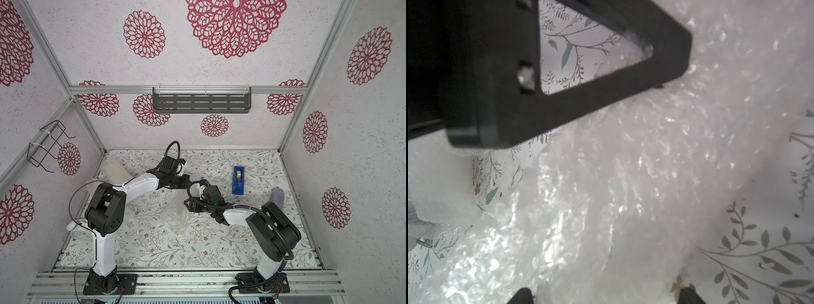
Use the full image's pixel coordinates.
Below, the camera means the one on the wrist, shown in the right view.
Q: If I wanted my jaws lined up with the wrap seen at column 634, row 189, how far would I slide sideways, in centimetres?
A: Right 1.1 cm
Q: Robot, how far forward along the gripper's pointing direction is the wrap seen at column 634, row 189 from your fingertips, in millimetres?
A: 16 mm
